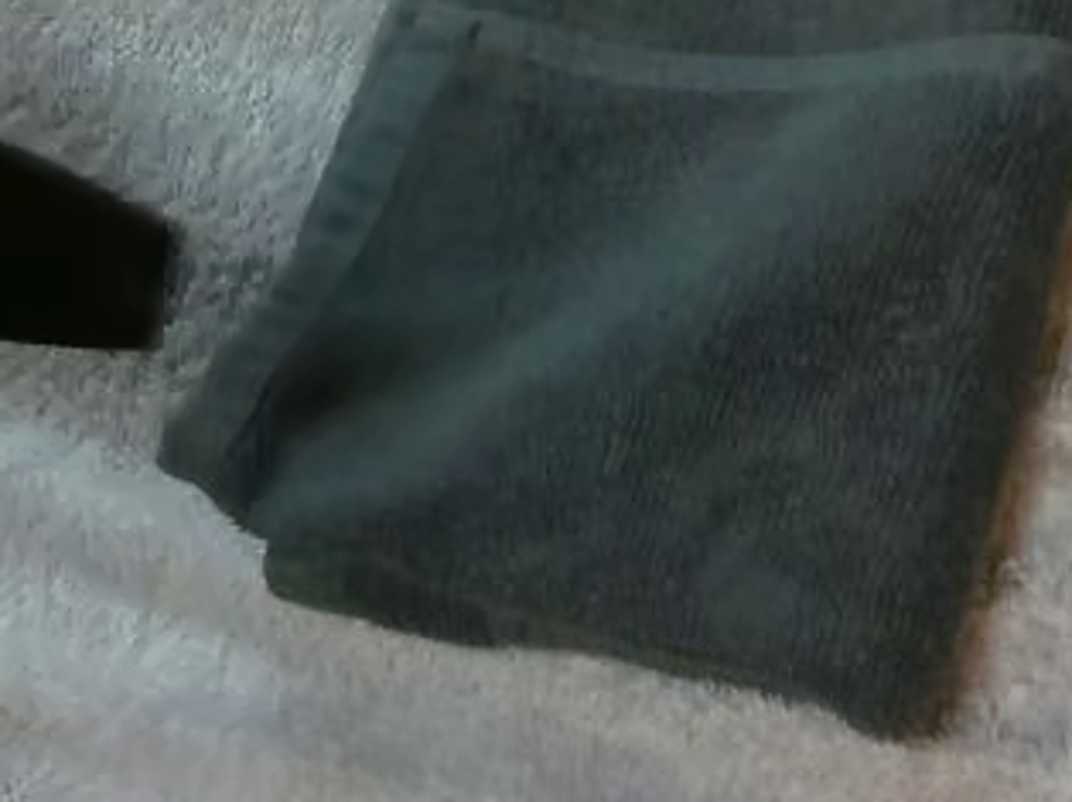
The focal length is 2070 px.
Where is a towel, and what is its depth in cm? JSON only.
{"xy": [640, 349], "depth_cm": 40.1}
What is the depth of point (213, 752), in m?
0.426
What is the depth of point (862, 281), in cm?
38.4
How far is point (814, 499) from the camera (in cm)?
38.4
